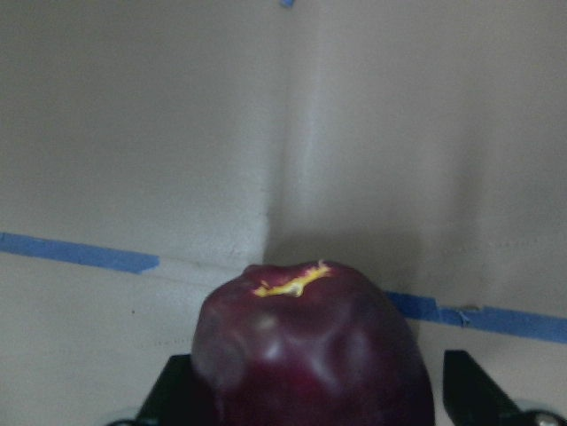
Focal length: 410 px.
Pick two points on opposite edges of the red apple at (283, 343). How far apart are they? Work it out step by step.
Physical span ~ 7.7 cm
Opposite edges: (193, 343), (415, 343)
Span in the image = 415 - 193 = 222 px
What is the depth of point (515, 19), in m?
0.117
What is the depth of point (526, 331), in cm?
14.4
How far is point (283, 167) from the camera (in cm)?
14.7
